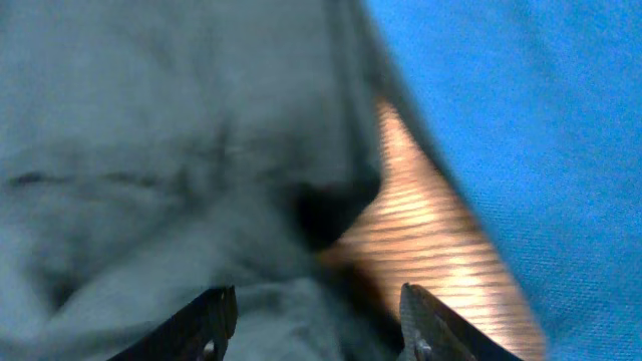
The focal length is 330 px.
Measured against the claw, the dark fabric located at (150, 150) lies left.
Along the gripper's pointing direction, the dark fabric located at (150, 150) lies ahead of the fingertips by 0.083 m.
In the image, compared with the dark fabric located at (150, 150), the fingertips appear lower.
